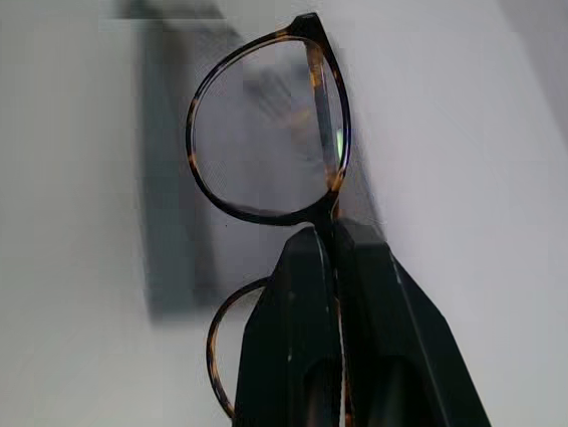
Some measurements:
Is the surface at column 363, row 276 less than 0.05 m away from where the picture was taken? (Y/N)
N

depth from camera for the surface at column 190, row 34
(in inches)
9.5 in

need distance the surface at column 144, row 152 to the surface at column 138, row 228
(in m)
0.041 m

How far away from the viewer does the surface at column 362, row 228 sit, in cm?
8.8 cm

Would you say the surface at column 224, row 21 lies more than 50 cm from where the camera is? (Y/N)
N

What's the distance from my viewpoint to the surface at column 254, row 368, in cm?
6.1 cm

